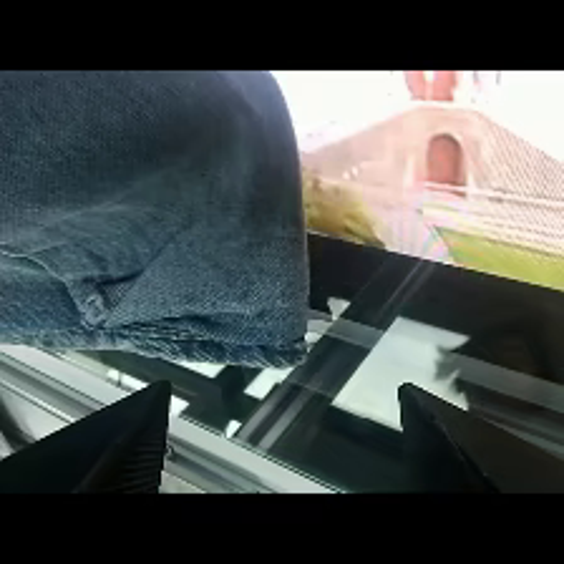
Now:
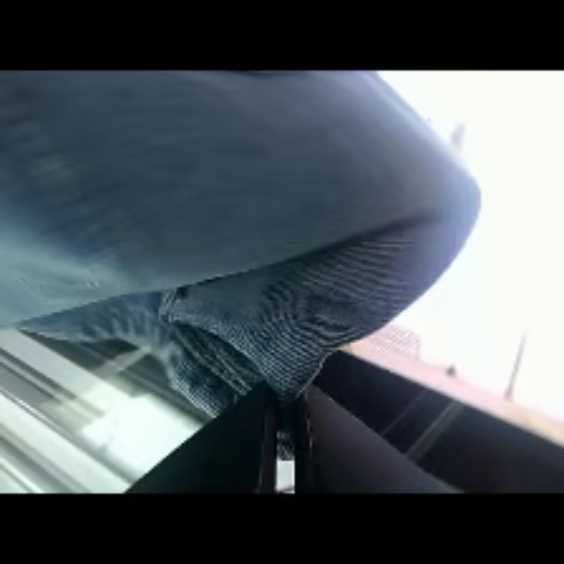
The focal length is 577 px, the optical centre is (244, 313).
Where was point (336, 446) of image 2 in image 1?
on the gripper
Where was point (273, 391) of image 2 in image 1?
on the gripper
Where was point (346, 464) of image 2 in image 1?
on the gripper
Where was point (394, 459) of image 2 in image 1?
on the gripper
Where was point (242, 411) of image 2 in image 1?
on the gripper
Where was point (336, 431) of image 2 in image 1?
on the gripper
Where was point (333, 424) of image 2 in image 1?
on the gripper
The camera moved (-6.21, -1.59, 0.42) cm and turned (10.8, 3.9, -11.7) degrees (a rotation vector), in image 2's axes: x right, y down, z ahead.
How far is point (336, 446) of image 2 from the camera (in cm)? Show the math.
Same point in image 1: it moves with the camera, so can't triangulate
Depth ≈ 12.0 cm
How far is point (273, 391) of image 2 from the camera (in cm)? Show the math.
Same point in image 1: it moves with the camera, so can't triangulate
Depth ≈ 15.6 cm
